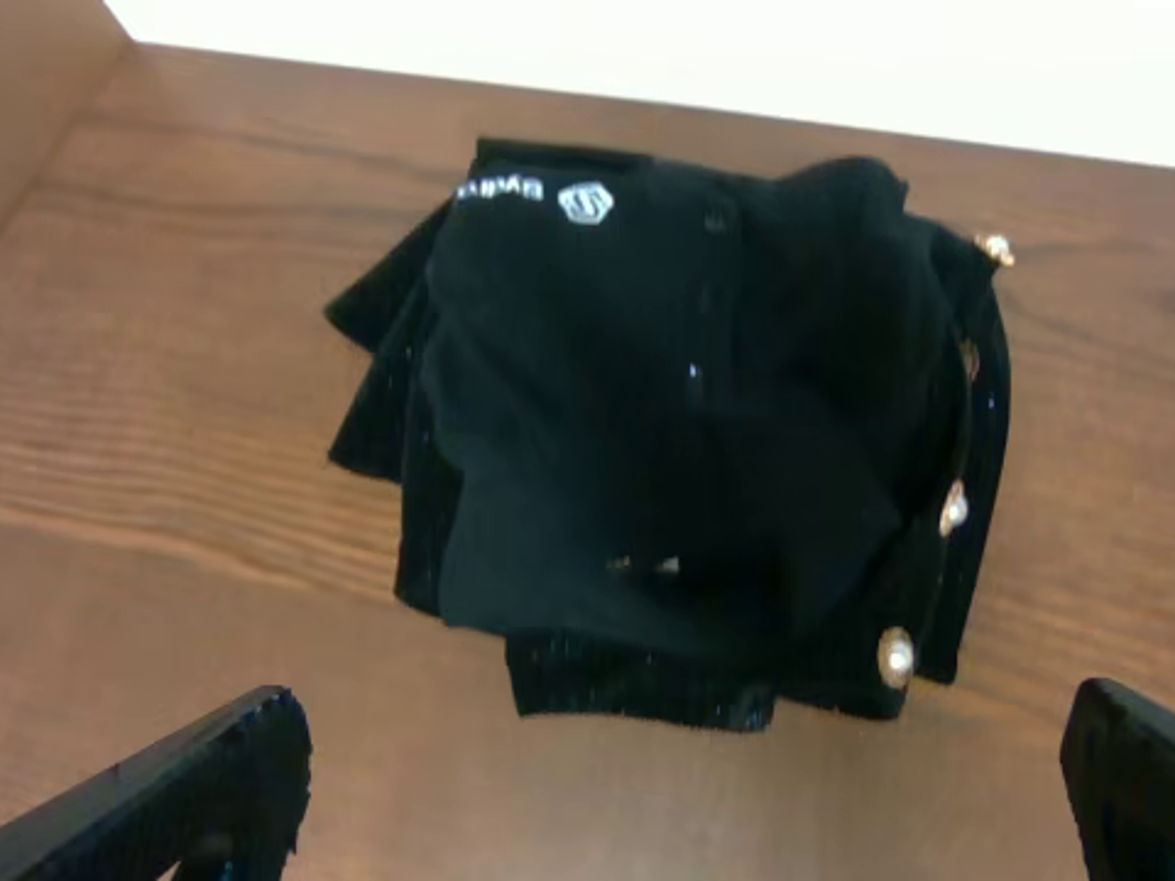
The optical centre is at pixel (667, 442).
Query: Locate the white logo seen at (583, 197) in 3D relative to the camera. Output x, y, z in centimeters, where the axes are x right, y up, z backward.
Result: (-3.9, 11.0, -35.7)
